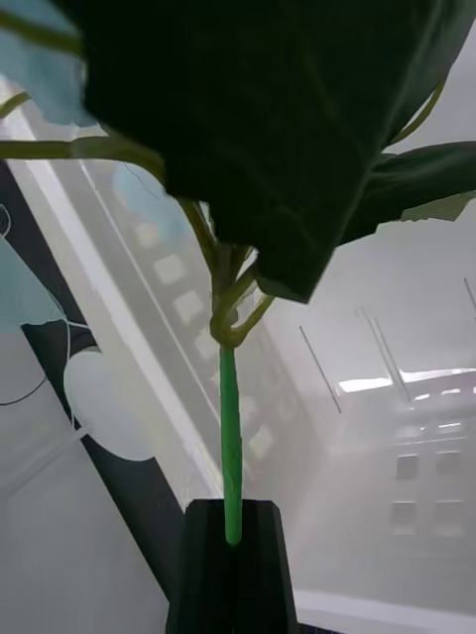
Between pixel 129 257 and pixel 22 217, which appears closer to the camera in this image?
pixel 129 257

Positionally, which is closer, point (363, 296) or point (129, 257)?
point (129, 257)

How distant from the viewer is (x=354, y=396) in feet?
0.926

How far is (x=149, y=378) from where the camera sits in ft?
0.732

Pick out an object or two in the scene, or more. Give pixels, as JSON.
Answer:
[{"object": "green stem", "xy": [229, 436]}]

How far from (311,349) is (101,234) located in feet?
0.534

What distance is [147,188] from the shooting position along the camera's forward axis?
230 millimetres

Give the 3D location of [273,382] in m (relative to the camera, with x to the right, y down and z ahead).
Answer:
(0.027, 0.047, 0.281)

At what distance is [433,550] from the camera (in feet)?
0.658

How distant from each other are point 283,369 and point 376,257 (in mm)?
104

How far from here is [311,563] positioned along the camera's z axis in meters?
0.227

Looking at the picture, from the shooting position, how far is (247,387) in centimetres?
26.2

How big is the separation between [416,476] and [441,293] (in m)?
0.120

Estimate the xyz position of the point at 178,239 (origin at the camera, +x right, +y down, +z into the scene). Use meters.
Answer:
(-0.035, -0.048, 0.240)

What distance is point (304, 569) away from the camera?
226mm

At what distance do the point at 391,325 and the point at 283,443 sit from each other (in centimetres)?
11.1

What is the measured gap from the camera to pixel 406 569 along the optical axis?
0.199m

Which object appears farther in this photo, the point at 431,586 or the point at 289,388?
the point at 289,388
